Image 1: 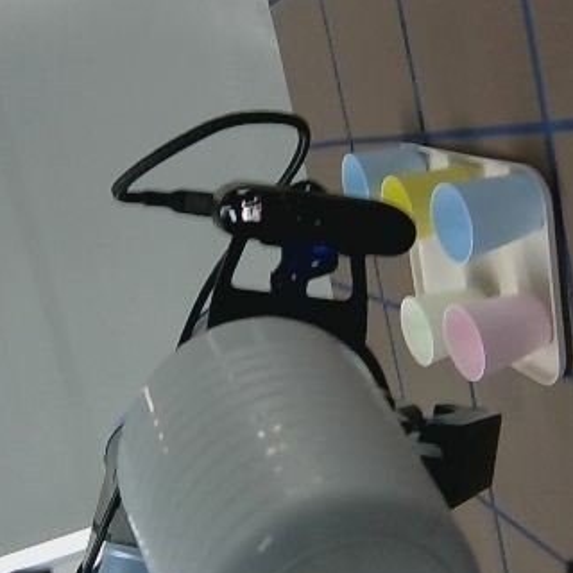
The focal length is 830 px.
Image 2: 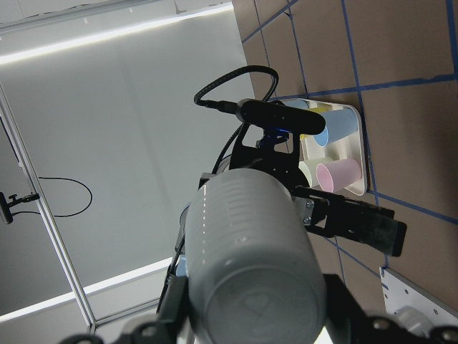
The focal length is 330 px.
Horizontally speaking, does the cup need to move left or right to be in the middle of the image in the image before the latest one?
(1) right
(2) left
2
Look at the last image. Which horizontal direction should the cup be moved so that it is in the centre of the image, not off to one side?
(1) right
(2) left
2
